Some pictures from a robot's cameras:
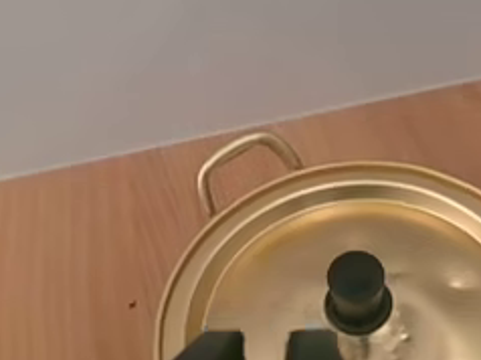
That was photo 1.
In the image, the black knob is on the right.
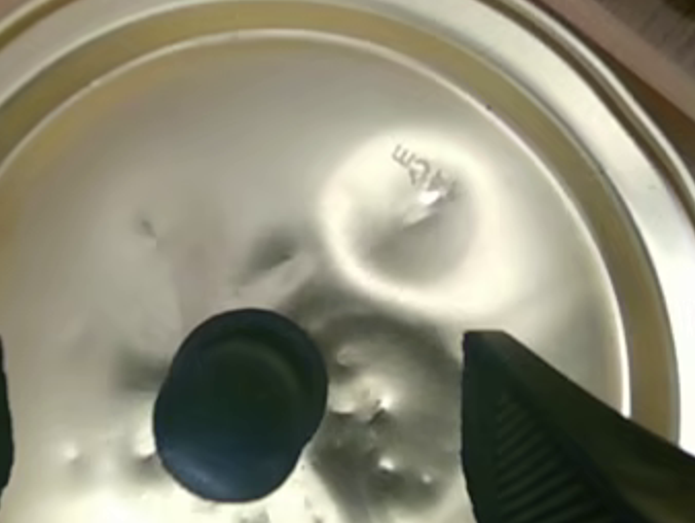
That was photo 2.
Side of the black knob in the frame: left.
